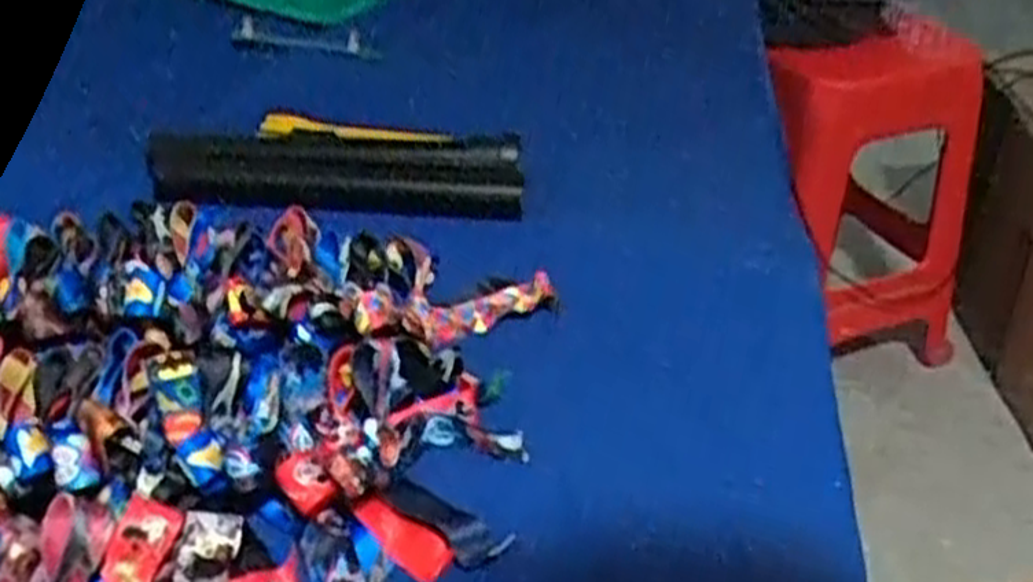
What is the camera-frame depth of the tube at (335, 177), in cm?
65.6
